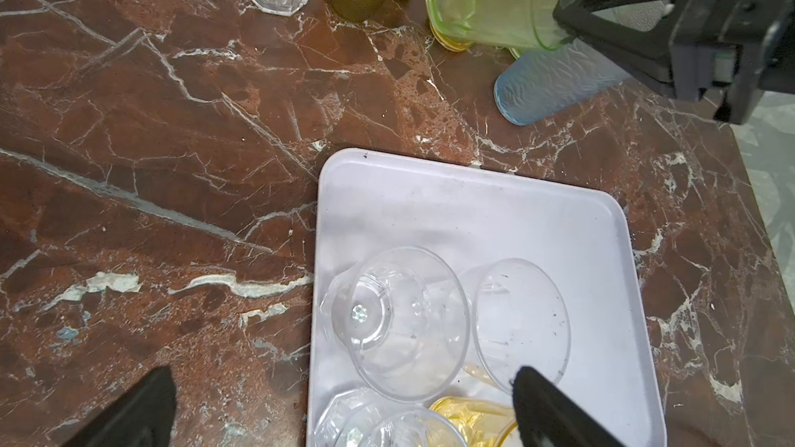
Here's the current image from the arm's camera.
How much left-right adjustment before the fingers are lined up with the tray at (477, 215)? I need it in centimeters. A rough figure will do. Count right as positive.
+14
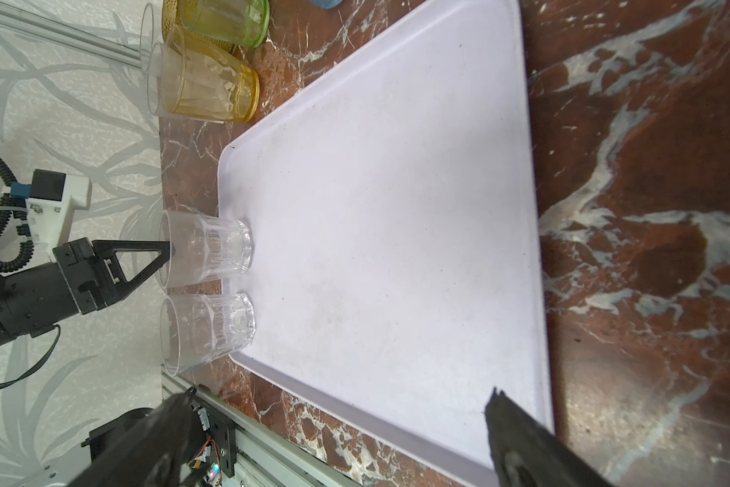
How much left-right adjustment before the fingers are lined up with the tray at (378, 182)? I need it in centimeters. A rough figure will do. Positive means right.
+4
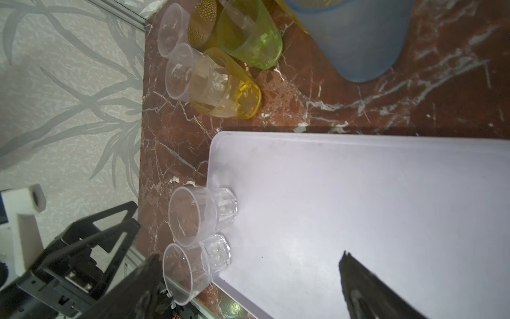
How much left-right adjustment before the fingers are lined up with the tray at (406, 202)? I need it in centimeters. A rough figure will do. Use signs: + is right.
+16
